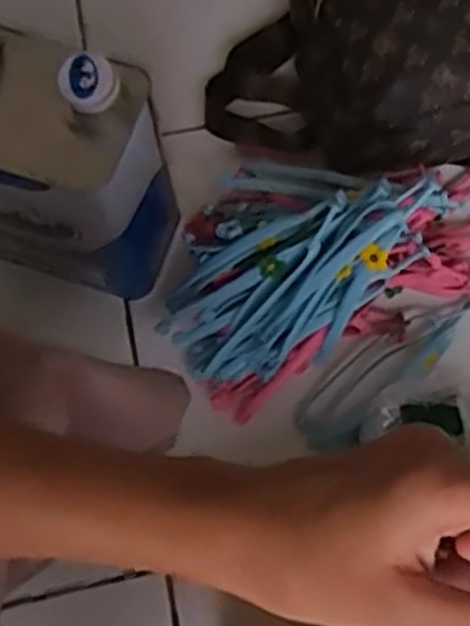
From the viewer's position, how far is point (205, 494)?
0.952 ft

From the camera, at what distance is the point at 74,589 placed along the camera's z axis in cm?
71.2

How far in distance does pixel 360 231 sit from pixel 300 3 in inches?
11.04

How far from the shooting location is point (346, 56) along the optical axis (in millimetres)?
704

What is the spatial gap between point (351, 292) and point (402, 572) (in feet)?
1.486

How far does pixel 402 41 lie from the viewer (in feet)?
2.279

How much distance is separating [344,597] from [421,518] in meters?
0.035

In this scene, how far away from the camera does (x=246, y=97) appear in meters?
0.828

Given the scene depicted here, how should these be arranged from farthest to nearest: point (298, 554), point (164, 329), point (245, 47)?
point (245, 47) > point (164, 329) > point (298, 554)

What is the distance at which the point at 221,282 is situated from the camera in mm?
720

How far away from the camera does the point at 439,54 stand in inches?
27.12

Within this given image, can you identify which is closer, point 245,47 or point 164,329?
point 164,329

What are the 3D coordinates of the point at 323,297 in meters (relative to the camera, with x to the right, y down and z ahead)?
(0.073, -0.013, 0.689)

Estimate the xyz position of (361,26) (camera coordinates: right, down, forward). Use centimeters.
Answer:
(10.9, -24.9, 70.6)

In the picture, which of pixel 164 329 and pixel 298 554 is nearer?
pixel 298 554

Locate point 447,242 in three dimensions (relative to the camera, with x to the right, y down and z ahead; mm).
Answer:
(196, -65, 765)

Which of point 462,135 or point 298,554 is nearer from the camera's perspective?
point 298,554

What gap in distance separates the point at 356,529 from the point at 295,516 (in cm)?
2.1

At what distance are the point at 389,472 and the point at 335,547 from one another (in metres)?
0.028

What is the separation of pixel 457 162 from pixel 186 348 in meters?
0.310

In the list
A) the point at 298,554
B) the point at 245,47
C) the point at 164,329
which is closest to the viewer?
the point at 298,554

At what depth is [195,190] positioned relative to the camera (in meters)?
0.815

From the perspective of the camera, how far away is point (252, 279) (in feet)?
2.319
